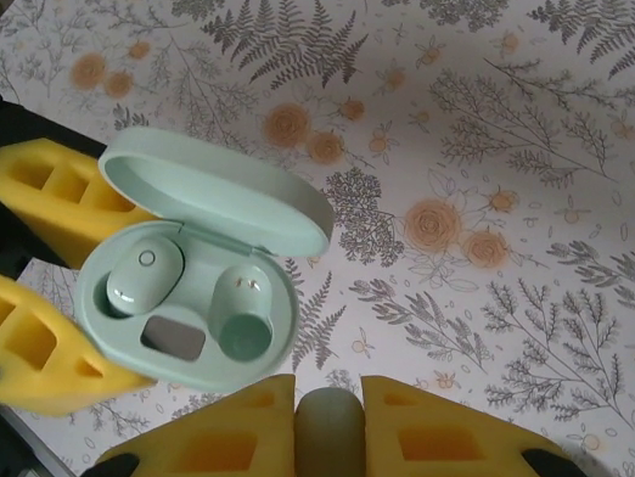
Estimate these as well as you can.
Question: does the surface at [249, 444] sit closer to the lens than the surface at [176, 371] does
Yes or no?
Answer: yes

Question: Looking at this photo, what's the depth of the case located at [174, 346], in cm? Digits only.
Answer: 12.0

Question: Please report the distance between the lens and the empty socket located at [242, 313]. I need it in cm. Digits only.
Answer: 13.0

